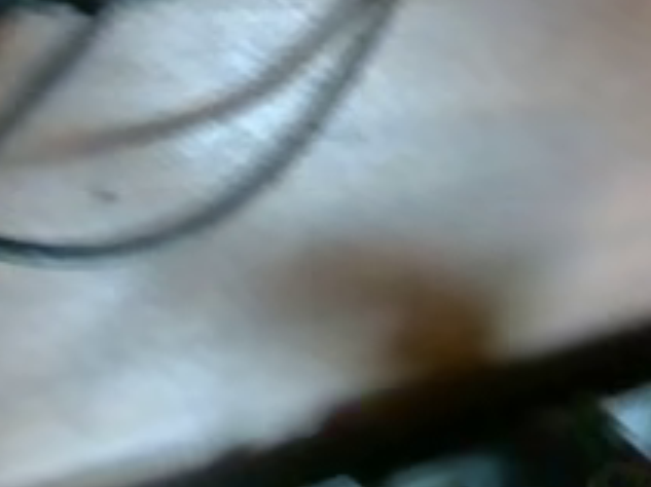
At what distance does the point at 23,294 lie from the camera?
0.909 feet

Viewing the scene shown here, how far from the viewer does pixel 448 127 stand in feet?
1.122

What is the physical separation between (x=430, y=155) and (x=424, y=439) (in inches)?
5.92

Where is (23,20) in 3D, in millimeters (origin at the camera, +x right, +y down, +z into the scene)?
(-72, -54, 230)

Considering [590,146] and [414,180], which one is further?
[590,146]

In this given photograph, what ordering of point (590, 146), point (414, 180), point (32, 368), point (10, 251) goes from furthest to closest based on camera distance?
point (590, 146), point (414, 180), point (32, 368), point (10, 251)

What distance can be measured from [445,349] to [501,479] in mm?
61

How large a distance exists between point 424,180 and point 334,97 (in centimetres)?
5.9

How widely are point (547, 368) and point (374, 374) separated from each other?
104mm

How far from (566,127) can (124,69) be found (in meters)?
0.183

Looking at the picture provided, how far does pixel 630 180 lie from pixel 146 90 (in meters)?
0.227

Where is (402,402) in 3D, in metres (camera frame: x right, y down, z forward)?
(0.028, 0.062, 0.419)

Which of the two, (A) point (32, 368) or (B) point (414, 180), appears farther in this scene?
(B) point (414, 180)

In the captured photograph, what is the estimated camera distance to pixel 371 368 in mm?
394

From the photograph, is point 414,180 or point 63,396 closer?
point 63,396

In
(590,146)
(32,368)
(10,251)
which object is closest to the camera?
(10,251)

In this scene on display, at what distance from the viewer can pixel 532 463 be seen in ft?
1.443

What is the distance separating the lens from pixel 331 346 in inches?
14.69

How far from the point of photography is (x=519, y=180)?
38.0 centimetres

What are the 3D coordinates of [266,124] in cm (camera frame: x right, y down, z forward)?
(-1.8, -3.5, 29.5)

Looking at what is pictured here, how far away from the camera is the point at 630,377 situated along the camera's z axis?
519 millimetres

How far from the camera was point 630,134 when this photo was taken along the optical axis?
403mm

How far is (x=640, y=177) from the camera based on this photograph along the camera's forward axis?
42.3 cm
